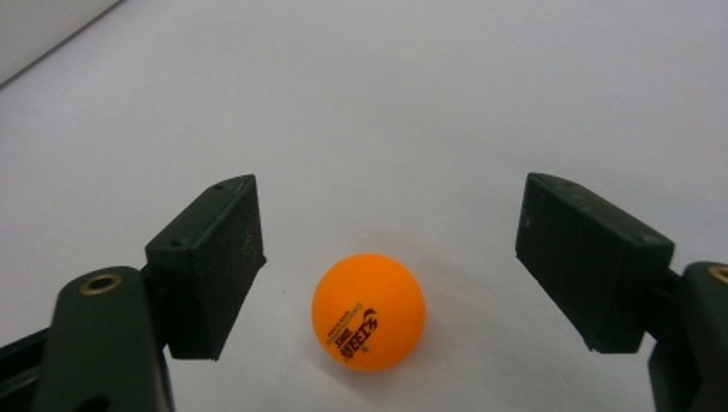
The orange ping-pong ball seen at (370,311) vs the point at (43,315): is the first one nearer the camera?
Yes.

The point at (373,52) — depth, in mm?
About 244 millimeters.

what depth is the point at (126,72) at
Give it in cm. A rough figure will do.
About 28 centimeters.

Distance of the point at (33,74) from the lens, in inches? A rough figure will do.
About 12 inches.

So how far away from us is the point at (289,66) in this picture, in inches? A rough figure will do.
About 10 inches.

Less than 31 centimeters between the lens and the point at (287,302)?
Yes.

